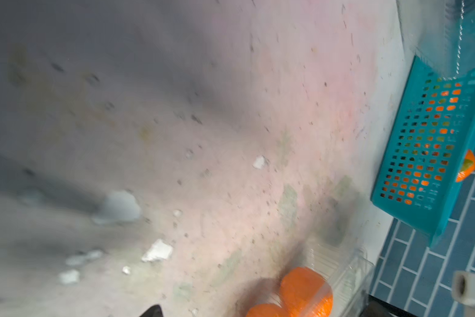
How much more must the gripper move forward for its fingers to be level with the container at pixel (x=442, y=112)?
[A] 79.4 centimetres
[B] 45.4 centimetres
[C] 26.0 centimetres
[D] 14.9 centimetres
C
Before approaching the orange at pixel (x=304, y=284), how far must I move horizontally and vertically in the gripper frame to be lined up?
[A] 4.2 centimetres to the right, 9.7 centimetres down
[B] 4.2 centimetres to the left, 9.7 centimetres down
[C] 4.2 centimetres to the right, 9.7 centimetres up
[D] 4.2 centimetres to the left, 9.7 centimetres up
A
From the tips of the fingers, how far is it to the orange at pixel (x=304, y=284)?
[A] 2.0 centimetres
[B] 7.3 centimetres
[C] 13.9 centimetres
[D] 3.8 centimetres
C
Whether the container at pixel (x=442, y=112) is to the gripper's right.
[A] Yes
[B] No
A
